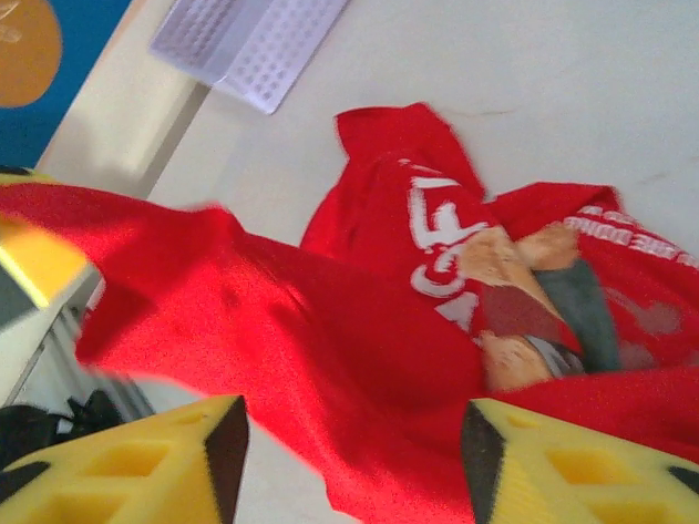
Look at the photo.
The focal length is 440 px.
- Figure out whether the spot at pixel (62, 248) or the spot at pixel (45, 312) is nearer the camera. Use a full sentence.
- Between the spot at pixel (45, 312) and the spot at pixel (62, 248), the one that comes first in depth is the spot at pixel (62, 248).
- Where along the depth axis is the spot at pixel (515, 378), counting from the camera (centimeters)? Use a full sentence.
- The photo places the spot at pixel (515, 378) at a depth of 20.7 cm.
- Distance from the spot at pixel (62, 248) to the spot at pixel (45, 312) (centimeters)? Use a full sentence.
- A string stretched from the spot at pixel (45, 312) to the spot at pixel (62, 248) would measure 63.0 cm.
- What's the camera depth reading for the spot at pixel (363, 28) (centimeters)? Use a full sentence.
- Relative to the camera, the spot at pixel (363, 28) sits at a depth of 49.4 cm.
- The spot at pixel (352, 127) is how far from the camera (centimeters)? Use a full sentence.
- In camera coordinates, the spot at pixel (352, 127) has a depth of 42.5 cm.
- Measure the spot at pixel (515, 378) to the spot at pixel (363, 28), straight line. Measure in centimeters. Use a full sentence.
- The actual distance between the spot at pixel (515, 378) and the spot at pixel (363, 28) is close to 43.6 cm.
